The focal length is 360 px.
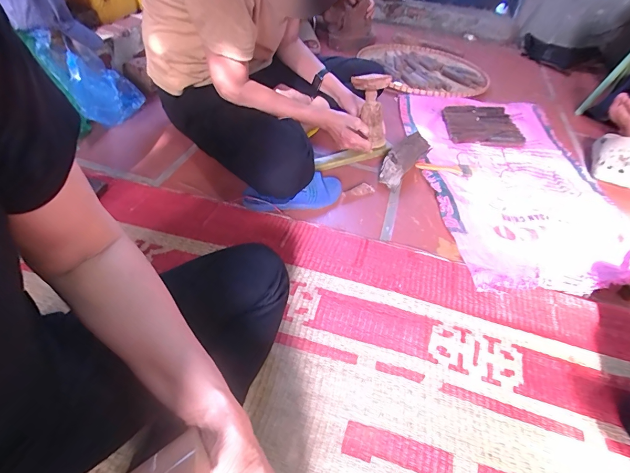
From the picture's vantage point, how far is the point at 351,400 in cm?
50.8

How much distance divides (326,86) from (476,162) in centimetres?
44.2

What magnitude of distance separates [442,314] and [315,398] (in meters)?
0.261

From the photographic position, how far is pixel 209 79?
0.782m

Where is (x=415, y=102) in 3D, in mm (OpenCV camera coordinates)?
(321, -429, 1149)

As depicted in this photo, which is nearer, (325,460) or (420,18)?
(325,460)

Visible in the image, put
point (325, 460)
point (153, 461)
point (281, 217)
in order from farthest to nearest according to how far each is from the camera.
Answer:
point (281, 217), point (325, 460), point (153, 461)

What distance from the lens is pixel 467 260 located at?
2.306 feet

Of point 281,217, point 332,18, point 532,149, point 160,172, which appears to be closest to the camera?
point 281,217

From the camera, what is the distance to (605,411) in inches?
20.36

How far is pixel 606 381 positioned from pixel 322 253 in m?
0.491

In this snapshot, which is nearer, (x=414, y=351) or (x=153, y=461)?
(x=153, y=461)

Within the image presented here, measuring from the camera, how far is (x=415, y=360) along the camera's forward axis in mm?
555

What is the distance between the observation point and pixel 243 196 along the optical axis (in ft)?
2.466

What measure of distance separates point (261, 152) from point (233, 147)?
9.2cm

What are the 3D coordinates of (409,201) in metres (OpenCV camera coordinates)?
(0.221, -0.083, 0.841)

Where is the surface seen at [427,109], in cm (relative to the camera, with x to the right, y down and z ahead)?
(35.7, -40.1, 113.4)

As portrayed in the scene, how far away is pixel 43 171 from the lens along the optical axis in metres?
0.247

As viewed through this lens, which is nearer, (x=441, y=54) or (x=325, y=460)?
(x=325, y=460)

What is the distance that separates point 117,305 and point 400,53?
4.687 feet

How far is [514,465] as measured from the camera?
46.5 centimetres

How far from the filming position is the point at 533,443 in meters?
0.483

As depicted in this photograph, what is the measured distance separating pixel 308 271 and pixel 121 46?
877mm
